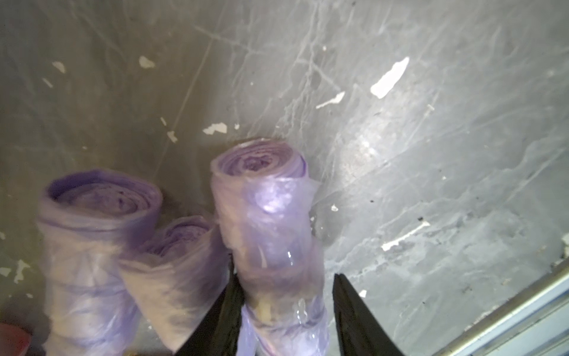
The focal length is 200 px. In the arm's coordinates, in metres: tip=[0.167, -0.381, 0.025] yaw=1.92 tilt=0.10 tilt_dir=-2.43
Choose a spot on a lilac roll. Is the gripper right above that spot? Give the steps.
Lilac roll: pixel (99, 208)
Where the gripper would land: (287, 256)
Gap right in the picture ~ -0.074 m
Gap up in the picture ~ 0.041 m
Picture right, in the arm's axes = (cos(yaw), sin(yaw)) = (cos(1.92), sin(1.92)) = (-0.342, 0.940)
Picture up, in the arm's axes = (-sin(yaw), cos(yaw)) = (-0.940, -0.342)
Move = gap right * picture right + gap up * picture up = -0.074 * (-0.342, 0.940) + 0.041 * (-0.940, -0.342) = (-0.013, -0.084) m
New position = tip + move = (0.167, -0.381) + (-0.013, -0.084) = (0.154, -0.465) m
Distance to move = sqrt((-0.013)**2 + (-0.084)**2) = 0.085 m
Lined up (within 0.02 m)? 0.085 >= 0.02, so no
